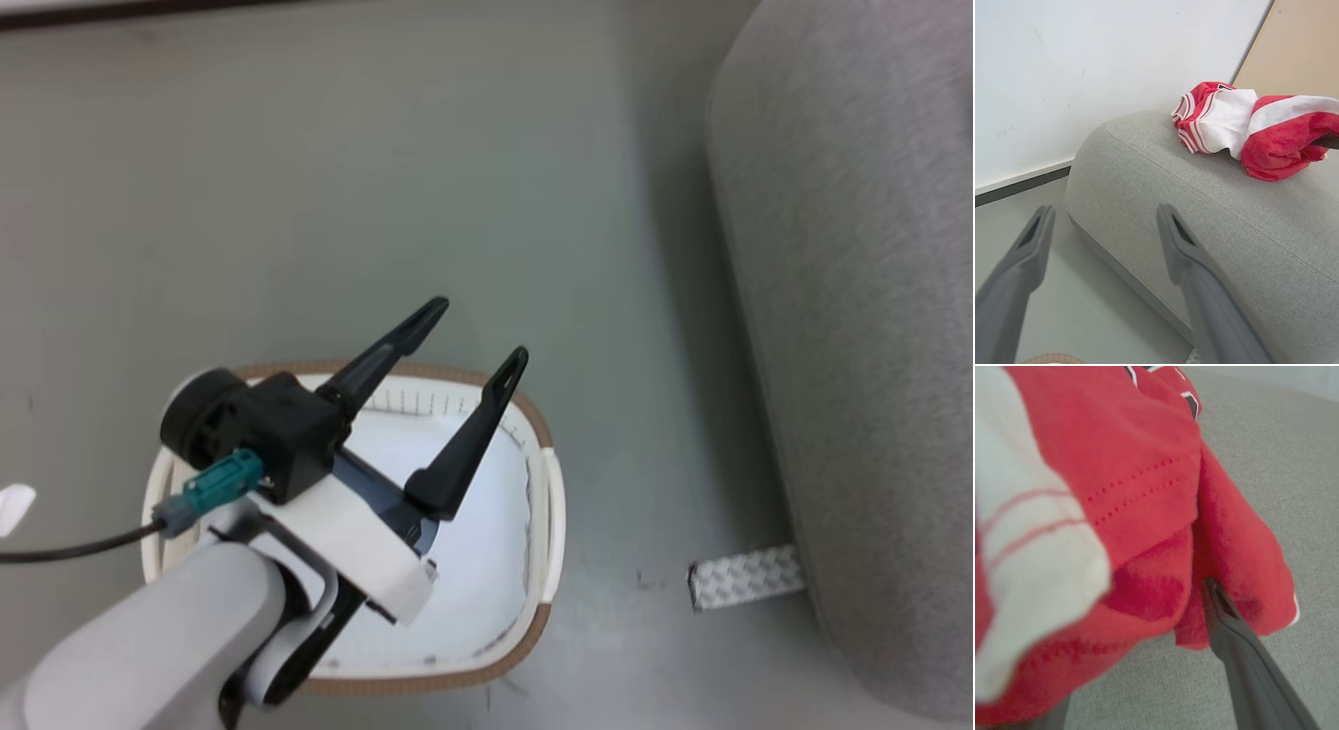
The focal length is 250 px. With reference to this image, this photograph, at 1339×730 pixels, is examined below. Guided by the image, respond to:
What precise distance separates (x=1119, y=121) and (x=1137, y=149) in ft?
0.310

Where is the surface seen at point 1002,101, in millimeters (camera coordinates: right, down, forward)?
(-342, -183, 511)

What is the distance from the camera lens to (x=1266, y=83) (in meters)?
1.511

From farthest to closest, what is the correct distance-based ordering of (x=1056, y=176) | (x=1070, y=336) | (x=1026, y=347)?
1. (x=1056, y=176)
2. (x=1070, y=336)
3. (x=1026, y=347)

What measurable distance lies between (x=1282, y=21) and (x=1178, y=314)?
1493 millimetres

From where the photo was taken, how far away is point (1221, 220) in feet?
1.327

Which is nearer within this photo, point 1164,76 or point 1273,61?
point 1164,76

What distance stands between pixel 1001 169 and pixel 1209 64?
1.064 meters

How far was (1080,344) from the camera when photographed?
1.463ft

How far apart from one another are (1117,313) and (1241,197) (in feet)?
1.153

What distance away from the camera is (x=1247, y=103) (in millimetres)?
444

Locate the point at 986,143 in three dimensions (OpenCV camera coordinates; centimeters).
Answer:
(-39.5, -9.3, 52.7)

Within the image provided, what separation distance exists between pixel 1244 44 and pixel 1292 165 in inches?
52.87

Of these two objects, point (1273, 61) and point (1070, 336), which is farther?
point (1273, 61)

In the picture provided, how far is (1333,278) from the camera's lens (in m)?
0.375

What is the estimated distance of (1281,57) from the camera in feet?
4.720

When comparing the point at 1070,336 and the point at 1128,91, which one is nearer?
the point at 1070,336

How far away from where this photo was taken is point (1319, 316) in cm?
36.8

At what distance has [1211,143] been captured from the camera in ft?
1.425

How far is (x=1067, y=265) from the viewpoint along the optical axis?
57.2 cm

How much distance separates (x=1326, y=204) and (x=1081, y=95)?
2.013 feet

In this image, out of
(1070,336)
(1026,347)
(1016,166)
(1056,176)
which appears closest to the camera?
(1026,347)

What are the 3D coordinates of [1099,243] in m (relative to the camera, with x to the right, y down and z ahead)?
(-0.120, 0.131, 0.522)
